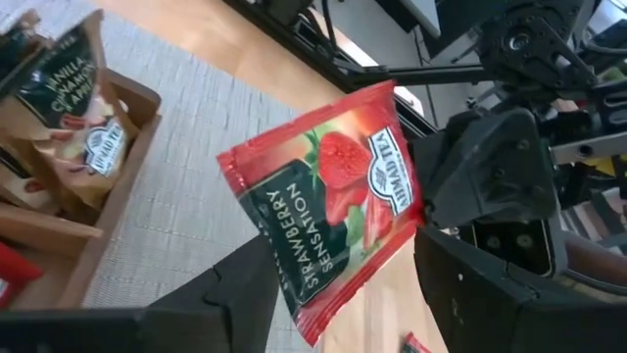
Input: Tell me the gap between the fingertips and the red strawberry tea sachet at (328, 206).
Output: 1.3 cm
